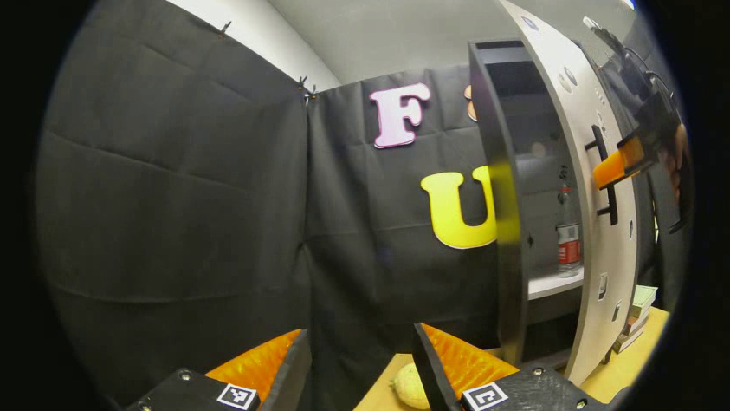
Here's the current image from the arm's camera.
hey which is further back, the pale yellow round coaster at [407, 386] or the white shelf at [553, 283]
the pale yellow round coaster
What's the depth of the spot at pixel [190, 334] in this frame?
63.7 cm
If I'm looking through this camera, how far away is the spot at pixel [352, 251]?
107.1 cm
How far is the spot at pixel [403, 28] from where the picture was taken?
222.9 cm
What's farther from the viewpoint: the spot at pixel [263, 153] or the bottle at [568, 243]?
the spot at pixel [263, 153]
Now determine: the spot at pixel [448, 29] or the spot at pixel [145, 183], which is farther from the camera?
the spot at pixel [448, 29]
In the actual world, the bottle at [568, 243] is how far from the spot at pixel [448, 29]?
267.7 cm
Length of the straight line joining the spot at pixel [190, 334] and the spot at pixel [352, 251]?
70.1 cm
